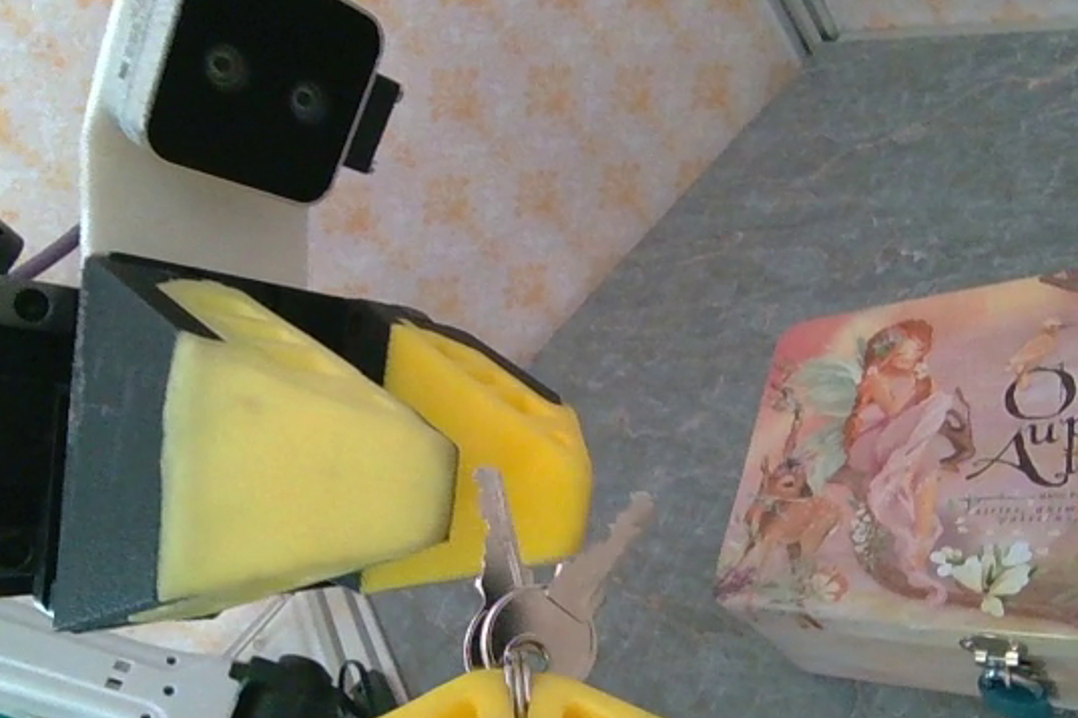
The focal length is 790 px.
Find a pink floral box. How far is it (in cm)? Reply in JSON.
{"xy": [950, 486], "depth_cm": 33.4}
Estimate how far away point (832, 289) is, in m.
0.572
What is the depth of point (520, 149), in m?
0.758
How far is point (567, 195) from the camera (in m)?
0.795
